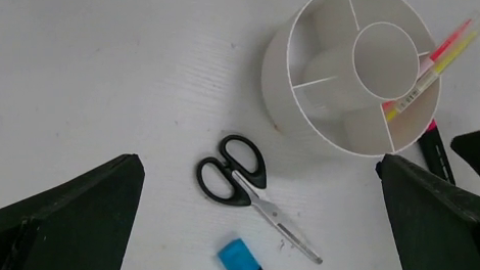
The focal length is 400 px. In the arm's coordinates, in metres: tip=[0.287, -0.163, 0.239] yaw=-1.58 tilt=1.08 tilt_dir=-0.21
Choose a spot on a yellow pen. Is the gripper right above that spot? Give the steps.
Yellow pen: pixel (433, 73)
Going straight down, the gripper lands at: (183, 173)
Gap right in the image ≈ 0.200 m
Gap up in the image ≈ 0.086 m
Image right, in the arm's axes = (cos(yaw), sin(yaw)) = (cos(-1.58), sin(-1.58)) = (-0.009, -1.000)
Image up, in the arm's axes = (-sin(yaw), cos(yaw)) = (1.000, -0.009)
Move = gap right · image right + gap up · image up = 0.200 · (-0.009, -1.000) + 0.086 · (1.000, -0.009) = (0.084, -0.201) m
Target = tip + move = (0.287, -0.163) + (0.084, -0.201) = (0.371, -0.364) m
Length of the move = √(0.084² + (-0.201)²) = 0.218 m
Lined up (within 0.02 m)? 0.218 ≥ 0.02, so no
